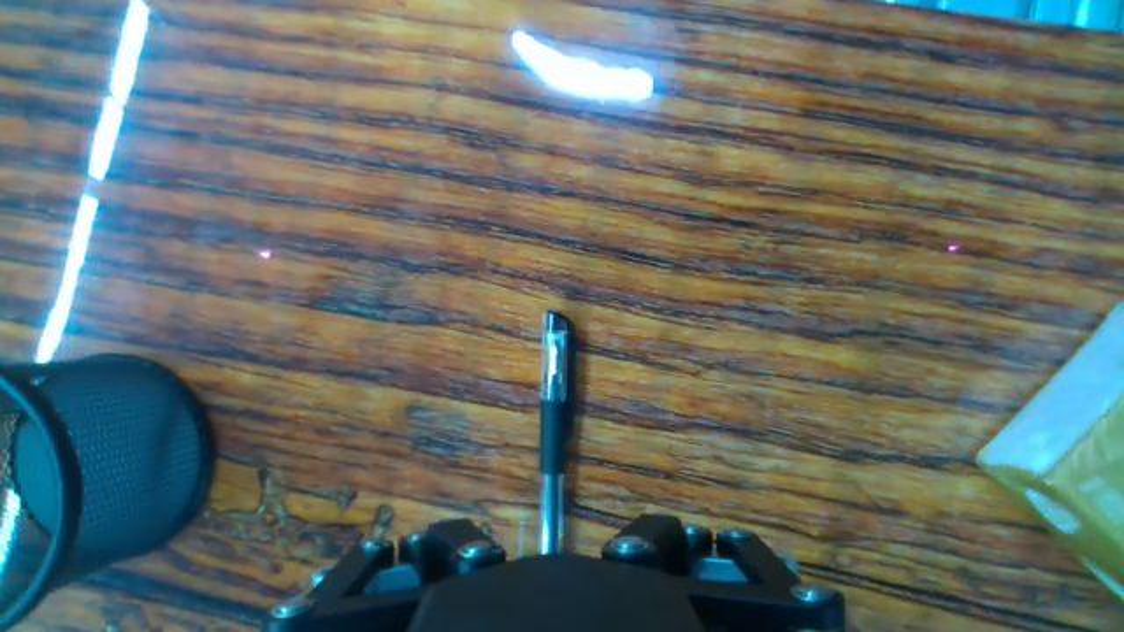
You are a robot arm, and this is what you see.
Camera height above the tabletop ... 0.326 m
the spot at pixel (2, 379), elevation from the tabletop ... 0.098 m
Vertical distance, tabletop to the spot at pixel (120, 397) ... 0.035 m
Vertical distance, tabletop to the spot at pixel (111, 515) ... 0.057 m
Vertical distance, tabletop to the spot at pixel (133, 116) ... 0.000 m
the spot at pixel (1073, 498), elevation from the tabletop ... 0.052 m
